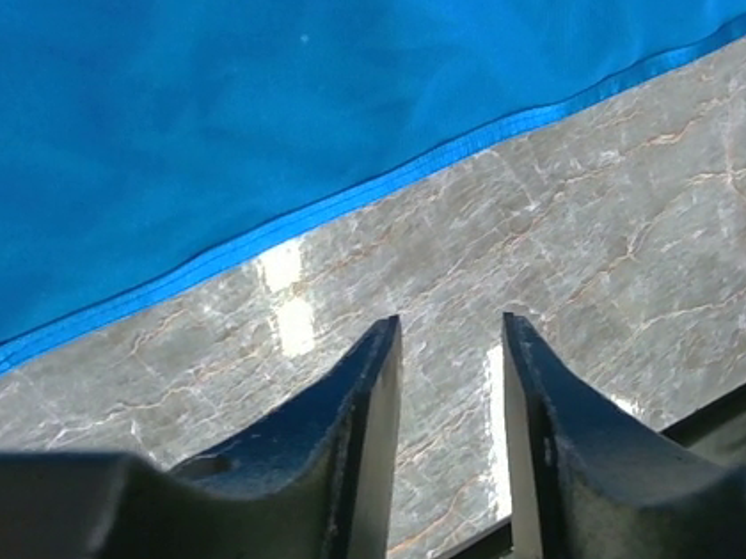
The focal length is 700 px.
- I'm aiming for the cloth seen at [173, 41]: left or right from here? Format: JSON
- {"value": "left"}
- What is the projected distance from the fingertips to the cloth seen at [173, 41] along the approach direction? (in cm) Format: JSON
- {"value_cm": 8.2}
